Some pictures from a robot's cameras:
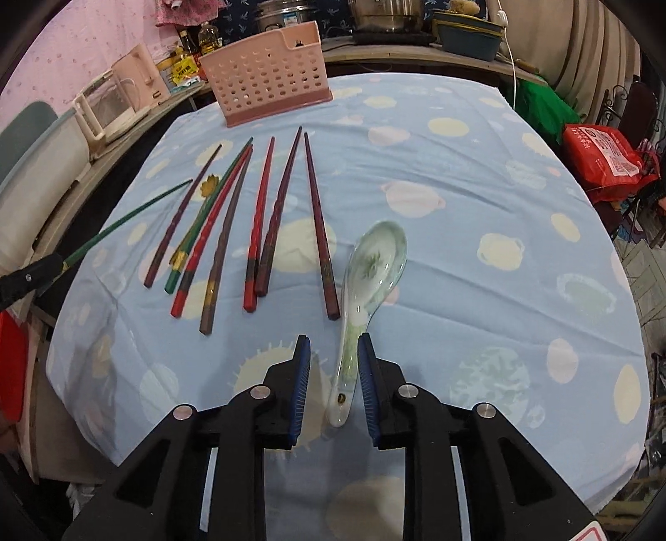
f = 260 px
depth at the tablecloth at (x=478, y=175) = 0.199 metres
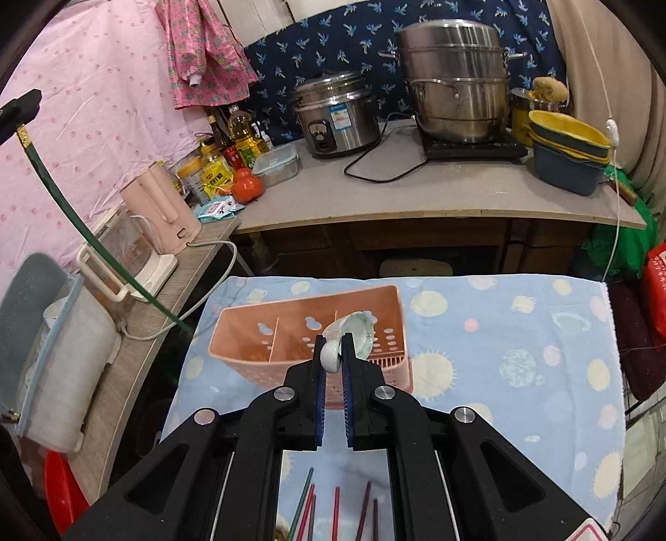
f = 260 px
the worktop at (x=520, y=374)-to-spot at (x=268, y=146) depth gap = 0.630 metres
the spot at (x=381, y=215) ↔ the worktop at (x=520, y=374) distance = 0.379 metres
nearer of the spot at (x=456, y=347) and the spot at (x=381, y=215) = The spot at (x=456, y=347)
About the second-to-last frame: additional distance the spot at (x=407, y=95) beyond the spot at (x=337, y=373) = 0.187 metres
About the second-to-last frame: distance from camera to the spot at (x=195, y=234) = 0.216 metres
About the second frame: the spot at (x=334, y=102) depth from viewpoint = 0.597 metres
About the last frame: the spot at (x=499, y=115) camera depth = 0.441 metres
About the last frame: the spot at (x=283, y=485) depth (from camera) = 0.240 metres
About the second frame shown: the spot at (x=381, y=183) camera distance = 0.567 metres
